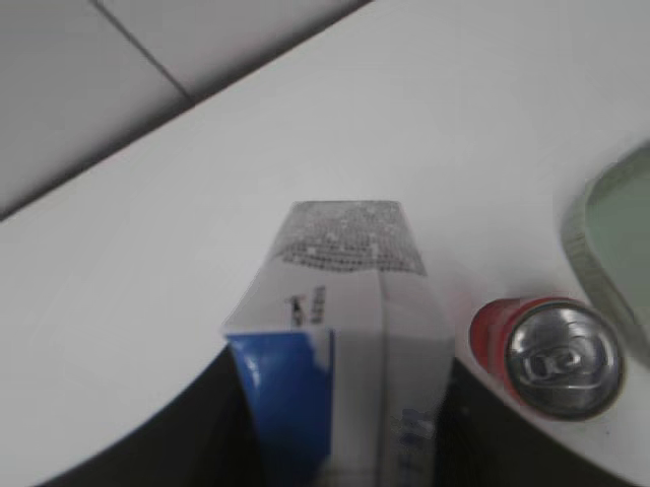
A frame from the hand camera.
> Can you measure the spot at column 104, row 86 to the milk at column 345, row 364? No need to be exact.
38 centimetres
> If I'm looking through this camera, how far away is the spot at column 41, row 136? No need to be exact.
40 centimetres
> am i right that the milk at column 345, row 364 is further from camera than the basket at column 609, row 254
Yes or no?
No
